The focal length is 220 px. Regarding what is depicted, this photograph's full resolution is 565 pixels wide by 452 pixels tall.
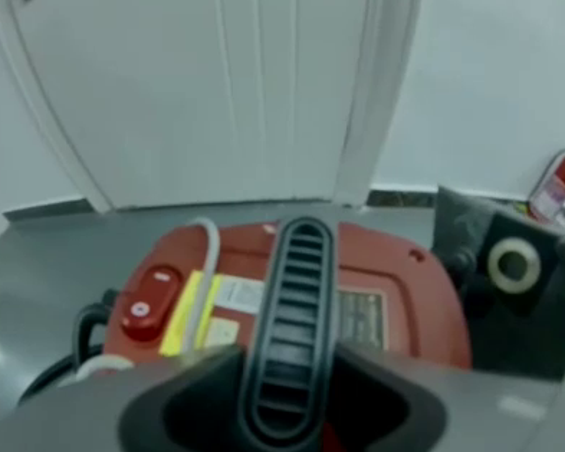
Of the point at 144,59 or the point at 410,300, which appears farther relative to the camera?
the point at 144,59

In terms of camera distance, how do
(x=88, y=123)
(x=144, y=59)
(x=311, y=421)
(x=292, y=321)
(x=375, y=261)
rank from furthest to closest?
(x=88, y=123) → (x=144, y=59) → (x=375, y=261) → (x=292, y=321) → (x=311, y=421)

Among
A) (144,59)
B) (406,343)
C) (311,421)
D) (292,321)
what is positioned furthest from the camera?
(144,59)

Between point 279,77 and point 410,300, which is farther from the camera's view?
point 279,77

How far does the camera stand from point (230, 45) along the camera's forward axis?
0.408m

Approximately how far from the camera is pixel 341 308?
131 mm

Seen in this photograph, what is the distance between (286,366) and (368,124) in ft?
2.035

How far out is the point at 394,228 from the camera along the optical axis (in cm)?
72.7

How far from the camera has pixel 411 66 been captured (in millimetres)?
428

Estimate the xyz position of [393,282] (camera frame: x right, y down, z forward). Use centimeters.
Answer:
(7.3, 3.7, 13.2)

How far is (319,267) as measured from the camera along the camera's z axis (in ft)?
0.344

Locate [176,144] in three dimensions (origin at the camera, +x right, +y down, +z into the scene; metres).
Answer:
(-0.316, -0.246, 0.591)

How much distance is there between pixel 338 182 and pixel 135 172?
697 millimetres

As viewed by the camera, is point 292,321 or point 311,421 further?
point 292,321

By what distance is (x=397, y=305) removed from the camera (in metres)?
0.121

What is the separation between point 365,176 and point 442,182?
32.4cm

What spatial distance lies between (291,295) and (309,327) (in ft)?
0.055

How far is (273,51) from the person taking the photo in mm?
424

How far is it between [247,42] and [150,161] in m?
0.462

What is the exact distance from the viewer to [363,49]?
1.360 feet

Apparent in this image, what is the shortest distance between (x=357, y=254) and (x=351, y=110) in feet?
1.723

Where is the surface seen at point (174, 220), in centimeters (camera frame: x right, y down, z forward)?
(-39.6, -2.1, 74.7)

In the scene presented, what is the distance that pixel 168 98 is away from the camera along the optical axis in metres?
0.487
